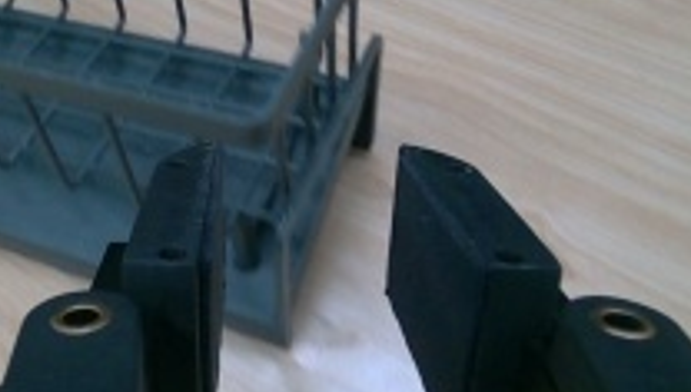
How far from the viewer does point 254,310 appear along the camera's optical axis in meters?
0.23

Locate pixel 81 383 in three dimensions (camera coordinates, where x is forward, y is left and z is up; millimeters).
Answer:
(60, 23, -16)

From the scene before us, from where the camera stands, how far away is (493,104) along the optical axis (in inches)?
12.01

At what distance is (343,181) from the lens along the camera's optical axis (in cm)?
28.0

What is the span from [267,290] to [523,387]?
14.9 cm

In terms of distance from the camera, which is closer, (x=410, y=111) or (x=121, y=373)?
(x=121, y=373)

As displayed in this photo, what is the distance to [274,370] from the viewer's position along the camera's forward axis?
232 millimetres

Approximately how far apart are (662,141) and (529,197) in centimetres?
6.0

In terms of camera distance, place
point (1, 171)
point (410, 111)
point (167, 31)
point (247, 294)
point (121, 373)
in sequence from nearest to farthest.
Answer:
point (121, 373) < point (247, 294) < point (1, 171) < point (410, 111) < point (167, 31)

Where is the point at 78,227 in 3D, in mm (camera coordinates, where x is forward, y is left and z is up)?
(248, 96, -11)

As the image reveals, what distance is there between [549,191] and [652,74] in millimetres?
80

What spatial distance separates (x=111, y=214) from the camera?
249 mm

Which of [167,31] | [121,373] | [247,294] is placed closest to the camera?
[121,373]

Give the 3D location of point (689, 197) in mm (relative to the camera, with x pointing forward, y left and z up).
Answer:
(275, -121, 0)

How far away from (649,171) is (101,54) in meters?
0.21

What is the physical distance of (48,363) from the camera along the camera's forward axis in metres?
0.06

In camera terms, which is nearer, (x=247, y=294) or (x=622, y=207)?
(x=247, y=294)

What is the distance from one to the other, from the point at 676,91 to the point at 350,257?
0.507 ft

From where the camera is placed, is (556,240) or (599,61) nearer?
(556,240)

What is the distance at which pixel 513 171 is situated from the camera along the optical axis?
283 mm

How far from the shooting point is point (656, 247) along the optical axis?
0.26 meters

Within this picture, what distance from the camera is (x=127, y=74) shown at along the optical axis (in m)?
0.28
